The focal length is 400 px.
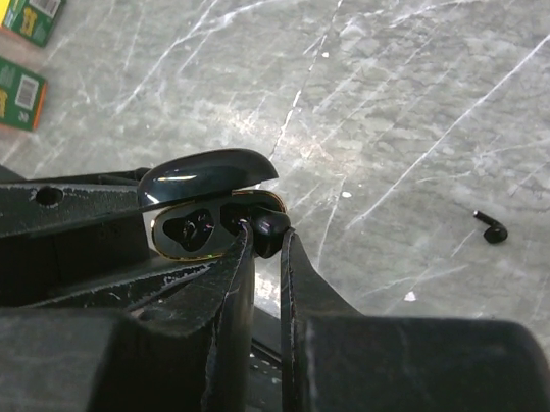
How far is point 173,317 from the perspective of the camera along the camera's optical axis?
7.3cm

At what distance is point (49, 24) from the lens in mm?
498

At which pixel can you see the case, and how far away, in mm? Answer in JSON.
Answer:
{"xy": [193, 230], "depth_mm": 159}

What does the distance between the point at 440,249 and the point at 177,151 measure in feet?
0.93

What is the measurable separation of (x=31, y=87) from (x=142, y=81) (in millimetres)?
144

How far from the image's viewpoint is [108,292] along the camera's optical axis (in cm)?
15.9

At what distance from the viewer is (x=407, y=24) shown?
1.230 feet

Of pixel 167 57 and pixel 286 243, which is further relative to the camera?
pixel 167 57

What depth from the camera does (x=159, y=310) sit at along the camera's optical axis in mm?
78

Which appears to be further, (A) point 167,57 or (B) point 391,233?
(A) point 167,57

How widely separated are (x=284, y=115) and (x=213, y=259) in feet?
0.87

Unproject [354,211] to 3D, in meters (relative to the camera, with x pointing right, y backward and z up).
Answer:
(0.074, -0.373, -0.005)

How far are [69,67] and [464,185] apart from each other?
18.51 inches

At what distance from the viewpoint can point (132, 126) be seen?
45.5cm

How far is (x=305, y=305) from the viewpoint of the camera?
0.08m

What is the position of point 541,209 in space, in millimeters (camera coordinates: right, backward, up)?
(222, -328, -3)

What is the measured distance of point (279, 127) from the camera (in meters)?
0.40

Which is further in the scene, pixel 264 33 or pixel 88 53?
pixel 88 53
